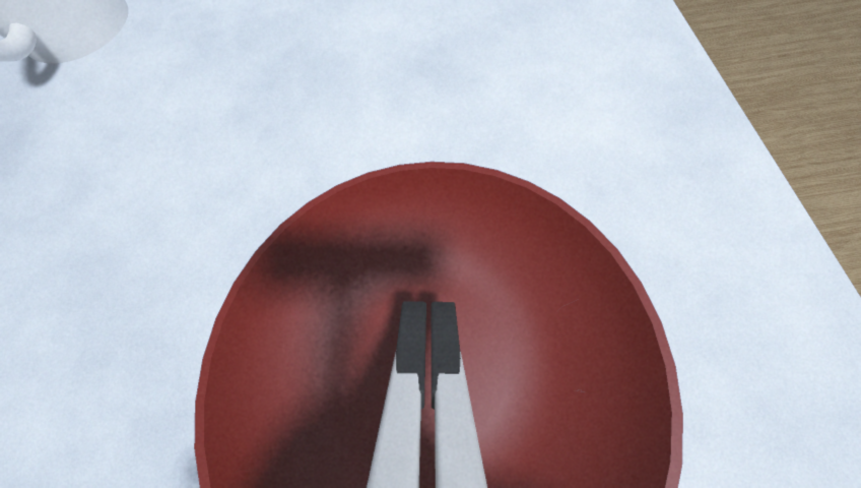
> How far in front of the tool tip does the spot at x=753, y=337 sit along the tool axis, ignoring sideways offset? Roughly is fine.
About 1 centimeter.
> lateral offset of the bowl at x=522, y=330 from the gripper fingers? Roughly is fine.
4 centimeters to the right.
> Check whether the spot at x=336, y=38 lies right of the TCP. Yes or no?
No.
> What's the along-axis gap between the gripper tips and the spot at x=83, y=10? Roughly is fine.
About 16 centimeters.
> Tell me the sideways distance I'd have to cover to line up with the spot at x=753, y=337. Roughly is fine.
13 centimeters to the right.
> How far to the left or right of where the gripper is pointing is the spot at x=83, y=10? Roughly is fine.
21 centimeters to the left.
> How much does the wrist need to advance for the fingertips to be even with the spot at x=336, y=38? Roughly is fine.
About 15 centimeters.
